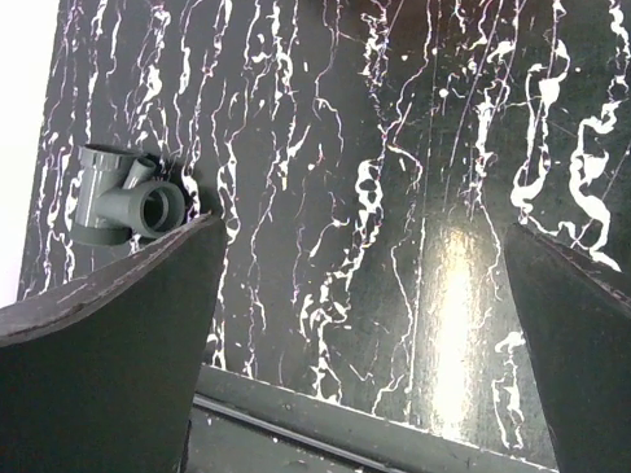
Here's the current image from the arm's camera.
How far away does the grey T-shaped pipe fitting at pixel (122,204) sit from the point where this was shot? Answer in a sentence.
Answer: Along the camera's viewing axis, the grey T-shaped pipe fitting at pixel (122,204) is 50.2 cm out.
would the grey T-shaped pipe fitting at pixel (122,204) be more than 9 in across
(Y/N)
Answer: N
